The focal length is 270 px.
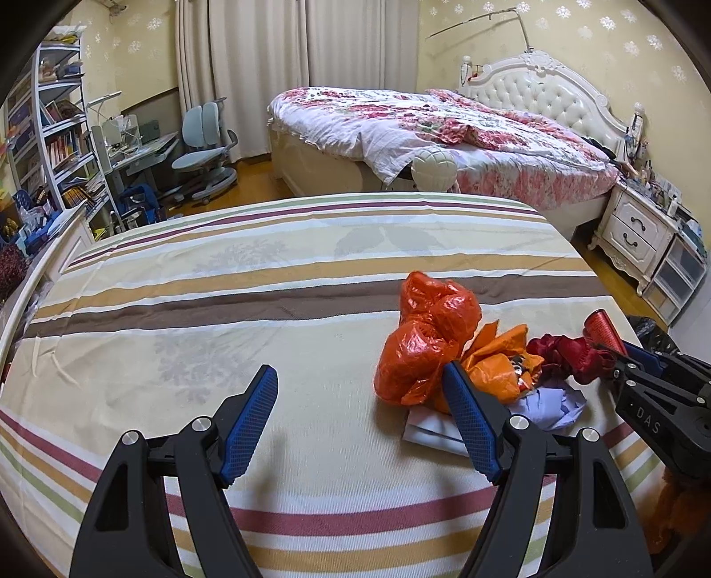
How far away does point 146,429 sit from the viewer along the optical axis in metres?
0.116

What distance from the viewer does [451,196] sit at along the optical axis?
1.047 ft

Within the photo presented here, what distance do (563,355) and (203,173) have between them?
264.5 centimetres

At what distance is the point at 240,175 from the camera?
6.953 feet

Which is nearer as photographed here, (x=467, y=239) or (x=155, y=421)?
(x=155, y=421)

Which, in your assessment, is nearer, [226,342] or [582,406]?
[582,406]

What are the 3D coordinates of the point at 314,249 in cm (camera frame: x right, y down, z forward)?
(-4.0, -4.3, 23.6)

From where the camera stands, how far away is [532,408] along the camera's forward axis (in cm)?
10.7

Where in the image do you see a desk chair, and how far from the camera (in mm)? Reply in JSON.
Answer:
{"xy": [205, 147], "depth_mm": 1767}

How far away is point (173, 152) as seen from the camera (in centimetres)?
177.0

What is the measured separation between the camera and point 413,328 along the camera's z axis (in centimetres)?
12.0

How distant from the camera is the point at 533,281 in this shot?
206 mm

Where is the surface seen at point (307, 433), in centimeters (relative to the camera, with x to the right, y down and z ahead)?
(-2.7, 6.9, 12.6)

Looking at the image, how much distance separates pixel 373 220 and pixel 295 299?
0.415ft

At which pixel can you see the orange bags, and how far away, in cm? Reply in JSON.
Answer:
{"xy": [426, 337], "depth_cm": 11.7}

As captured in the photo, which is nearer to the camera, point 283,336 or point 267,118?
point 283,336

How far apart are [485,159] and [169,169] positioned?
101.46 inches

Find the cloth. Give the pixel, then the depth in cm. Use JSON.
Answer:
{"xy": [565, 355], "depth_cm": 11.9}

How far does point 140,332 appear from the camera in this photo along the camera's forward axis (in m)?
0.168

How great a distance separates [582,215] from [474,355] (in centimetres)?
153.0
